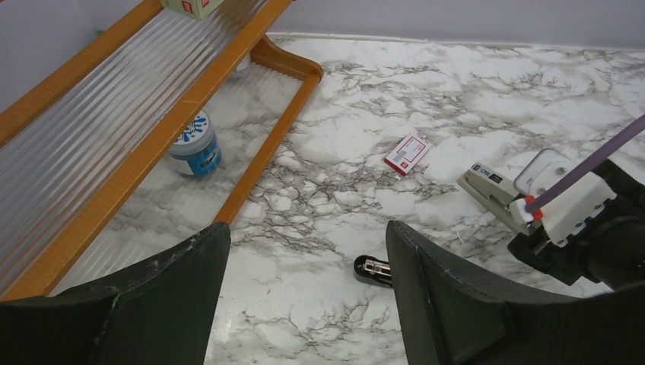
The blue-capped jar near (193,152) sits on which side of the fingers, left or right?
[1] left
[2] right
1

How deep is the blue-capped jar near (193,152) relative to the fingertips, in the gripper's pointing direction?
[1] 0.128 m
[2] 0.207 m
[3] 0.080 m
2

